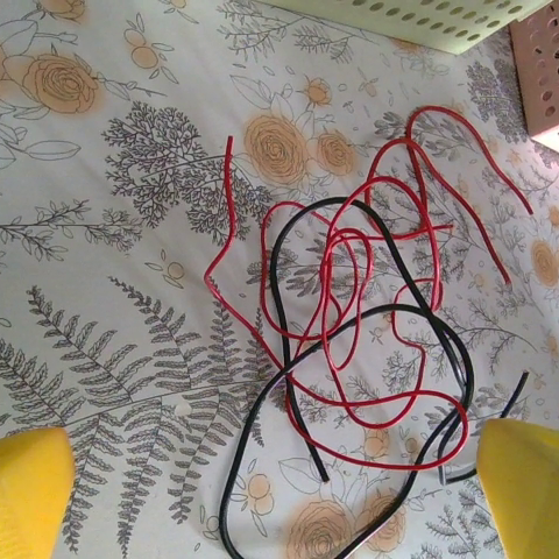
In standard image coordinates, is the x value of the green basket at x=444, y=26 greater than half the image width? Yes
Would the horizontal pixel coordinate of the centre be larger than that of the green basket at x=444, y=26? No
